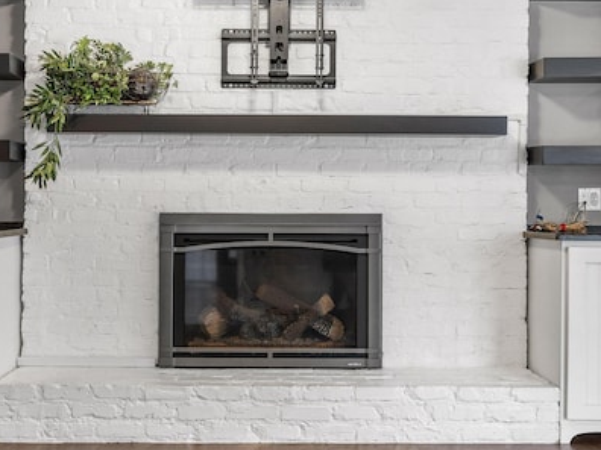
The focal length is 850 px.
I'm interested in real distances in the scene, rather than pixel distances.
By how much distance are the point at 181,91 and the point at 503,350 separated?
192 centimetres

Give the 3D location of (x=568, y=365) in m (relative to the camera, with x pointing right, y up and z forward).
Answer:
(1.10, -0.58, 3.48)

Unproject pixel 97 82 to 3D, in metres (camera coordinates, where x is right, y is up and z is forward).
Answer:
(-0.89, 0.63, 3.69)

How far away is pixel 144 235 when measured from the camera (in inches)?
155

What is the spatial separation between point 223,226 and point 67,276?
768mm

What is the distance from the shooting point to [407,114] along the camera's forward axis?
12.9 ft

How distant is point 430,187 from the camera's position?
3953mm

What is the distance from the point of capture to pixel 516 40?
12.9ft

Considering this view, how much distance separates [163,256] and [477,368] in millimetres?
1532

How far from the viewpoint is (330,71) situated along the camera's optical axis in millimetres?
3919

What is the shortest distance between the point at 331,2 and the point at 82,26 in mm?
1157

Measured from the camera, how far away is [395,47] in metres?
3.93

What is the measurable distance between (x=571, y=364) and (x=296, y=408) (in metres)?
1.14

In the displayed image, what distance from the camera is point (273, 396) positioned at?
11.4 feet

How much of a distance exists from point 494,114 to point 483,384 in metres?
1.24

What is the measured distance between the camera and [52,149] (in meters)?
3.89

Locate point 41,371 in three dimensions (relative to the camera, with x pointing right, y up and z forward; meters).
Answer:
(-1.15, -0.66, 3.75)

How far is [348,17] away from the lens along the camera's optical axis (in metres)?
3.92
